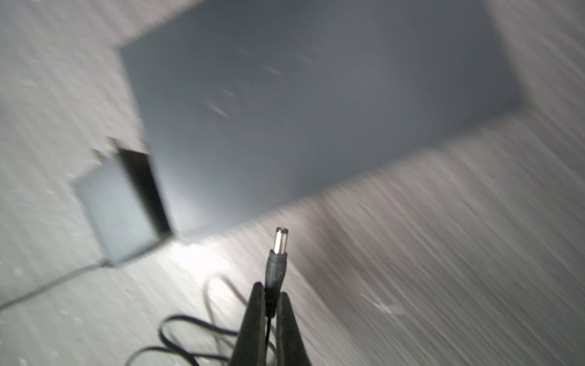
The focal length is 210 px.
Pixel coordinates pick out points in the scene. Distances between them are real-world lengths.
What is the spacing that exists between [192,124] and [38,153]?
0.132 metres

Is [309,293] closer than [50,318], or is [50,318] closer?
[309,293]

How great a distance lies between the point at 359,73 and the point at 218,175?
0.077 m

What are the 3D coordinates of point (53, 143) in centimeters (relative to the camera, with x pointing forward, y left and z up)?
(14.1, 15.6, 2.7)

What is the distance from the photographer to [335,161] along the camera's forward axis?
0.090 m

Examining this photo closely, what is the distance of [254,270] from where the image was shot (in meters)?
0.119

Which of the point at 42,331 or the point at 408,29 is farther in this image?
the point at 42,331

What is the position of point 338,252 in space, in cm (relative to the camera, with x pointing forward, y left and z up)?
(11.2, -3.2, -3.5)

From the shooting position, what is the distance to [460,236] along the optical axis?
0.341 feet

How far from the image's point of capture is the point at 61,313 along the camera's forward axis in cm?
14.1

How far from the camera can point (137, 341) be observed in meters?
0.132

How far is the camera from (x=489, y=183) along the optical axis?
0.101 meters

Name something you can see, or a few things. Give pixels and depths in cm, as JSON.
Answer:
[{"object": "switch", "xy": [301, 110], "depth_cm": 9.3}, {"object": "plug", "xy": [278, 250], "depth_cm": 8.4}]

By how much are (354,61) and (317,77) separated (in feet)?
0.055

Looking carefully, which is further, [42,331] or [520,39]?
[42,331]

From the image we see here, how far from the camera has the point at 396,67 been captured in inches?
3.43

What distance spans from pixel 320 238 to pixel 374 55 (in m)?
0.086

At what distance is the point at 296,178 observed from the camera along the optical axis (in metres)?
0.093
